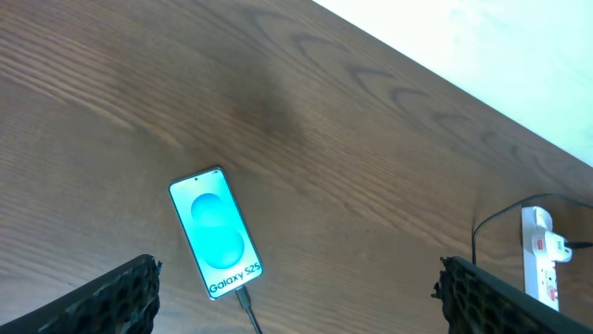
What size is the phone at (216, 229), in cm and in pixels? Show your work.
True size: about 14.3 cm
Edge pixels: (195, 176), (238, 286)
Size in the image = sqrt((238 - 195)^2 + (286 - 176)^2) = 118 px
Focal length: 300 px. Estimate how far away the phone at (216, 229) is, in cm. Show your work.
Distance from the camera = focal length * true size / size in the image = 300 * 14.3 / 118 = 36.4 cm
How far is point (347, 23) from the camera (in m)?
0.560
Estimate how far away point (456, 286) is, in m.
0.089
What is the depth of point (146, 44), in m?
0.399
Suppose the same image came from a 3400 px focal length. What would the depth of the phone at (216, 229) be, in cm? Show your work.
Distance from the camera = focal length * true size / size in the image = 3400 * 14.3 / 118 = 412.0 cm
